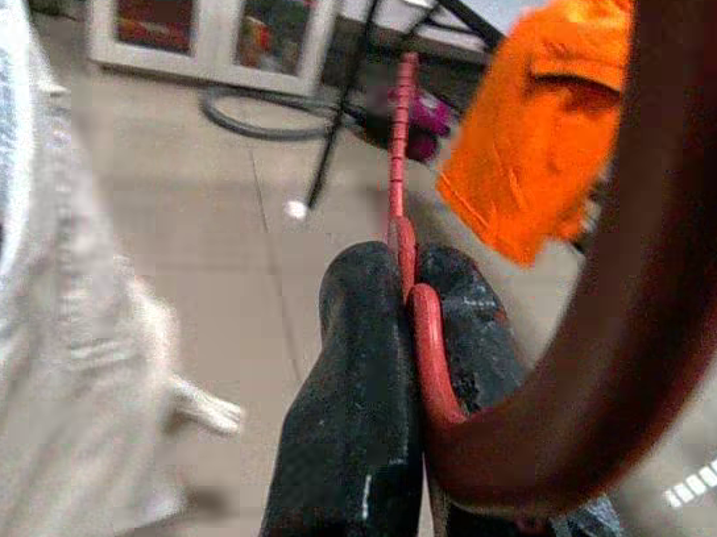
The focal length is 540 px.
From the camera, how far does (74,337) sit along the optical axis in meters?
0.294

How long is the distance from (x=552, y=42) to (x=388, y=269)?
1.909ft

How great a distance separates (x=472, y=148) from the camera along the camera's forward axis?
0.675 metres

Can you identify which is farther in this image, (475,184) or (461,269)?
(475,184)

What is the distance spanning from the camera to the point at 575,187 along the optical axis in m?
0.591

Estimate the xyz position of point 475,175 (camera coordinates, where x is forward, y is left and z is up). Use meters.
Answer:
(0.671, -0.148, 0.119)

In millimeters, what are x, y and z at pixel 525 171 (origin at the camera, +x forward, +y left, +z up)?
(610, -193, 113)

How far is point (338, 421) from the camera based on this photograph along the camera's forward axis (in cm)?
6.1

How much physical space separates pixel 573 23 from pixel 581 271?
1.966 feet

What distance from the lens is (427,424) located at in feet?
0.215

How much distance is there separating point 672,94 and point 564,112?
1.879ft

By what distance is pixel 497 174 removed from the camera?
0.637 metres

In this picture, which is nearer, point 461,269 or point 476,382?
point 476,382

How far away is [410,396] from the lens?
0.211 ft

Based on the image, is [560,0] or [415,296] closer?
[415,296]

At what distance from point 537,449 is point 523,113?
1.971 feet

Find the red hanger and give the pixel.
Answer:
[663,202]

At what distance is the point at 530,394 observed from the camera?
63 mm
